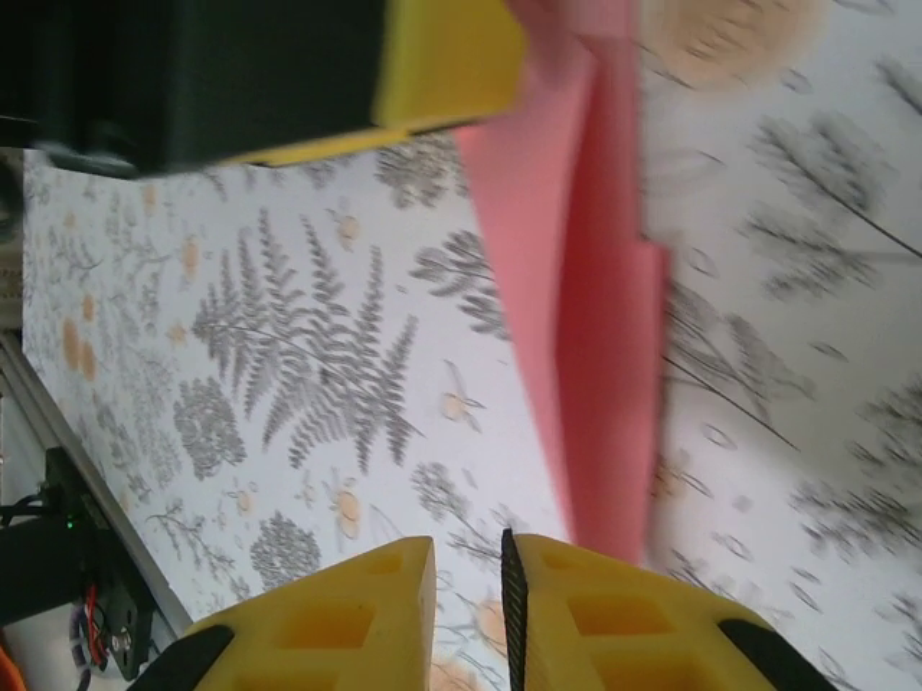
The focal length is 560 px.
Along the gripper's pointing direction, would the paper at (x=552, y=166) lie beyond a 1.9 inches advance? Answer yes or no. Yes
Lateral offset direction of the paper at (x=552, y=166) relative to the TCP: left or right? Right
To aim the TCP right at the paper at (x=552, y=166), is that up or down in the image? Up
